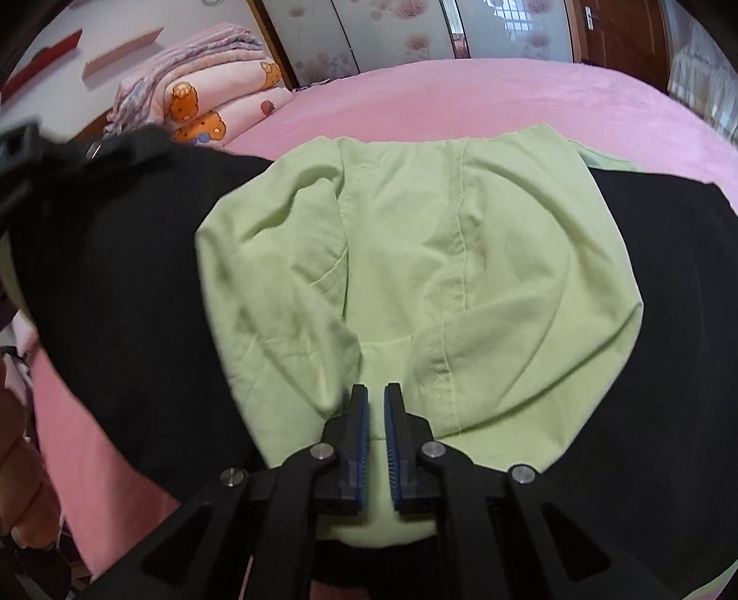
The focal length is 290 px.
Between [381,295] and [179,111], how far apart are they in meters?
1.124

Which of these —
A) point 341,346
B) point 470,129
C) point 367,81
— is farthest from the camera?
point 367,81

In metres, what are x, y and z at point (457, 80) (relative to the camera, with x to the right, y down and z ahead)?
(0.233, -0.599, 0.605)

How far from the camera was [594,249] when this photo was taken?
4.87 inches

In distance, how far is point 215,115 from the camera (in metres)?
0.847

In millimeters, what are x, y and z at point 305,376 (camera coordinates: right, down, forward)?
(-27, 32, 120)

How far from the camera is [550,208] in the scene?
147 millimetres

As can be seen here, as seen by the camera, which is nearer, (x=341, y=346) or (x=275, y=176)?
(x=341, y=346)

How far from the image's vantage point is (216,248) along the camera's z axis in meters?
0.140

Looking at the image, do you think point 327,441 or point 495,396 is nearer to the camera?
point 327,441

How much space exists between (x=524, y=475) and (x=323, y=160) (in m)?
0.212

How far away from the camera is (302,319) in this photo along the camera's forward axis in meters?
0.133

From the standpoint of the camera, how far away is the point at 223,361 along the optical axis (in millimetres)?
121

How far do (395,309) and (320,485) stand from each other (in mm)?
95

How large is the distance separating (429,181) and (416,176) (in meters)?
0.012

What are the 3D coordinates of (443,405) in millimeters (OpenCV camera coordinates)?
(31, 43, 113)

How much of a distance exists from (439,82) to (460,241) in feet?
2.418

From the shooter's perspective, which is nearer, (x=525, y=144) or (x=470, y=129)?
(x=525, y=144)

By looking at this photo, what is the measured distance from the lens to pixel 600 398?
0.308 feet

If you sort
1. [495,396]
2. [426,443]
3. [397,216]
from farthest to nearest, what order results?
1. [397,216]
2. [495,396]
3. [426,443]

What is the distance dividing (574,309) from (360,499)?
12.5 centimetres

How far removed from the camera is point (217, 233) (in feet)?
0.465

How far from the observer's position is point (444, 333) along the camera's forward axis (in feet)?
0.410
